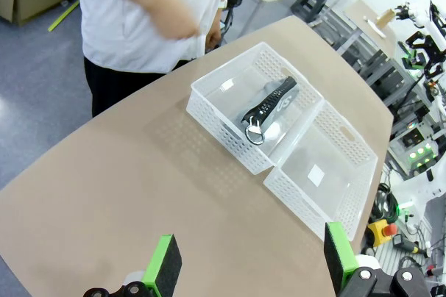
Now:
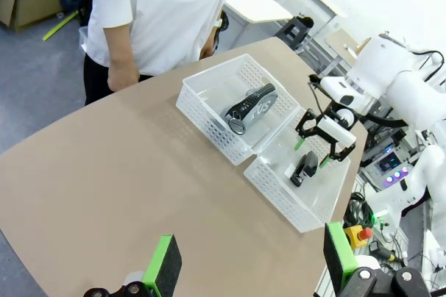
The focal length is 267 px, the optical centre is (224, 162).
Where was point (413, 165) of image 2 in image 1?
[436, 142]
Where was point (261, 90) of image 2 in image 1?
[281, 88]
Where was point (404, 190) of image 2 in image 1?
[430, 180]
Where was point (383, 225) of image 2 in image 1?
[407, 216]
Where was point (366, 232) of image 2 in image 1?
[391, 228]
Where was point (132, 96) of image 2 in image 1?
[136, 104]
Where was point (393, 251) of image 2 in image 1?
[416, 243]
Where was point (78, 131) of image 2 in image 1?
[79, 154]
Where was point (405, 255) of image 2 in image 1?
[428, 245]
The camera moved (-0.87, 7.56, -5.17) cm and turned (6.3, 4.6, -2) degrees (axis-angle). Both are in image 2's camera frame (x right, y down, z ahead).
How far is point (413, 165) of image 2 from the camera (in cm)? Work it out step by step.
Same point in image 1: (436, 142)
Lens distortion: too large to triangulate
Estimated depth ≈ 228.7 cm
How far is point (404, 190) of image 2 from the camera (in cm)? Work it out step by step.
Same point in image 1: (430, 180)
Lens distortion: too large to triangulate
Estimated depth ≈ 85.3 cm
